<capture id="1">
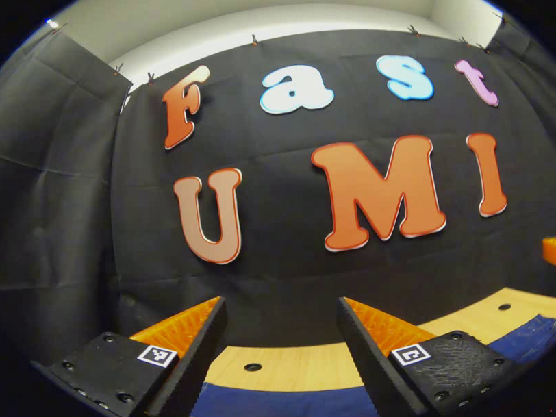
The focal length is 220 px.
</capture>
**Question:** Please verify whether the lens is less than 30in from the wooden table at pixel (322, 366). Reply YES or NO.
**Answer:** YES.

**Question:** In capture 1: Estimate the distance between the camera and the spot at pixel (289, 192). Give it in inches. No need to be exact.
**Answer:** Around 23in.

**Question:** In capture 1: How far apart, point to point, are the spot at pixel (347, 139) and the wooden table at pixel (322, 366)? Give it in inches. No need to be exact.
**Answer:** Around 29in.

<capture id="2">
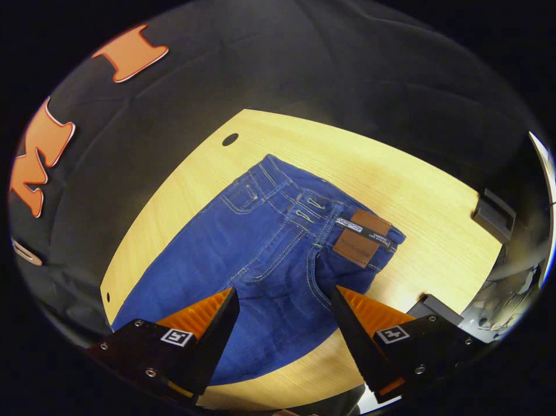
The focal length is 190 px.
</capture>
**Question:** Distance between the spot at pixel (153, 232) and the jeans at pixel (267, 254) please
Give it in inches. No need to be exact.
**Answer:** Around 15in.

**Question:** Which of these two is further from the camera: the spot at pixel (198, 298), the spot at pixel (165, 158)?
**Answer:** The spot at pixel (165, 158).

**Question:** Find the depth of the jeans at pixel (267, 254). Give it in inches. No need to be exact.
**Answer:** Around 9in.

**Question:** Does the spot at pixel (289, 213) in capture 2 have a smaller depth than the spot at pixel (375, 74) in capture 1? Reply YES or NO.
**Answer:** YES.

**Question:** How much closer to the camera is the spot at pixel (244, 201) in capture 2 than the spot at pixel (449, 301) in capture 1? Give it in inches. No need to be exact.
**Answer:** 8in.

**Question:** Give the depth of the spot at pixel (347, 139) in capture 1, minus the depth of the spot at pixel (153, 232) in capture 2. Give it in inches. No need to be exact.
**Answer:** 5in.

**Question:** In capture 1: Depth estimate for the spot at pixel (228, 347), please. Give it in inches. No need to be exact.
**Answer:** Around 25in.

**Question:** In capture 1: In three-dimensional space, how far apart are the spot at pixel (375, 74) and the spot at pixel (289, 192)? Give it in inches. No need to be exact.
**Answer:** Around 20in.

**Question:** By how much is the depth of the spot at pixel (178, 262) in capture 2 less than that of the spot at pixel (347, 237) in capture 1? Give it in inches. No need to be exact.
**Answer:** 10in.

